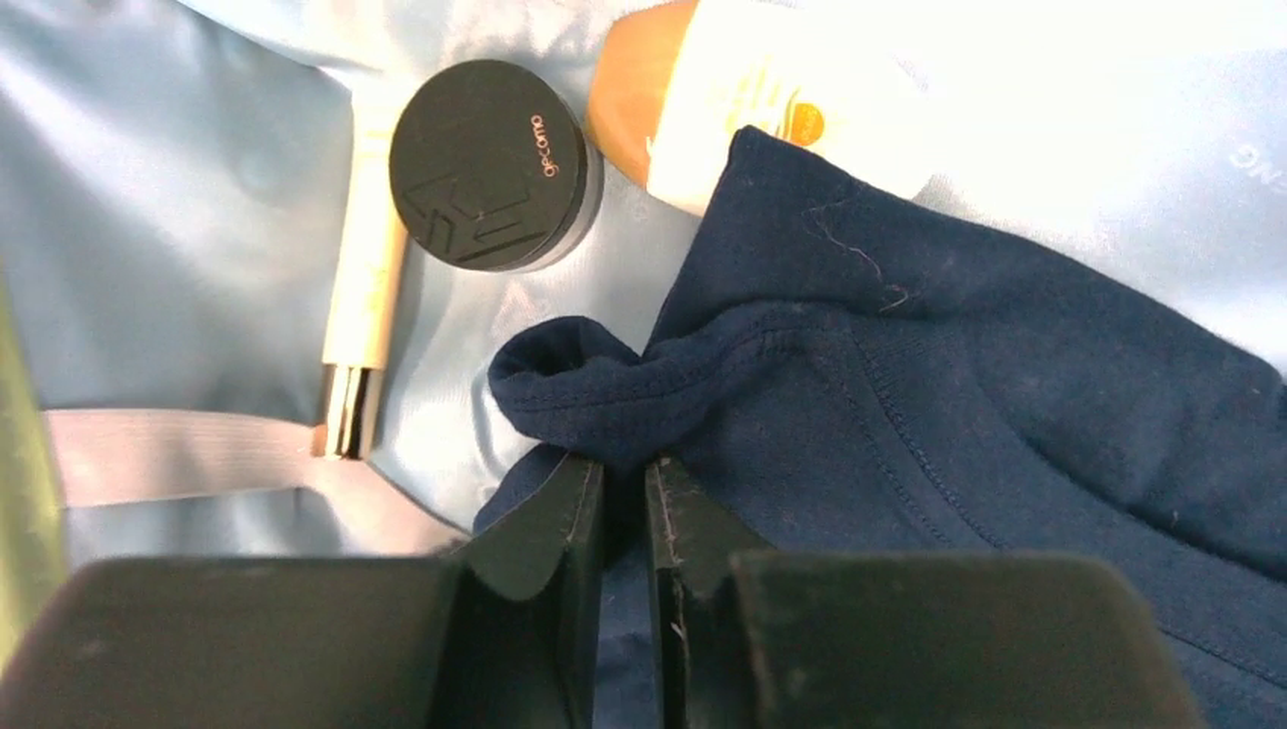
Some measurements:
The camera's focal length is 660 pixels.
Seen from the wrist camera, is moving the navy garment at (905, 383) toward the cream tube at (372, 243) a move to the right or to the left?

Left.

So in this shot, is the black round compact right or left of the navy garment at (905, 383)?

Left.

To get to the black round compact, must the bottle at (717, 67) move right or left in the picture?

Left.

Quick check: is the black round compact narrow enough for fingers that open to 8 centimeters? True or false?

True.

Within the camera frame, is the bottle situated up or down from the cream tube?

Up.

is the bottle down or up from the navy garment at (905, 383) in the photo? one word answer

Up.

